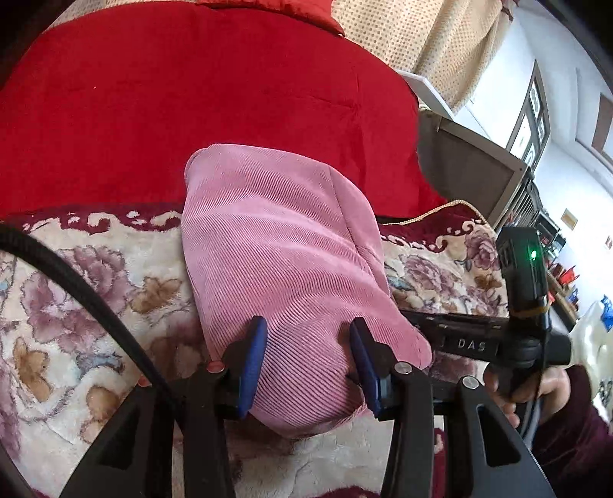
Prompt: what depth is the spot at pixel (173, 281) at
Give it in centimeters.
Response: approx. 20.2 cm

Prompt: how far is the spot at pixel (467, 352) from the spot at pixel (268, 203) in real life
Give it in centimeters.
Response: approx. 19.4 cm

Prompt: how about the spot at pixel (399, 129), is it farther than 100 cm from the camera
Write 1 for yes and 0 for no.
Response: 0

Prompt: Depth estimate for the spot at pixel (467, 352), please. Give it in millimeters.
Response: approx. 121 mm

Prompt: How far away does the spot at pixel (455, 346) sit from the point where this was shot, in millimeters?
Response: approx. 131 mm

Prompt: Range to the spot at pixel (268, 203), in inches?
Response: approx. 7.8 in

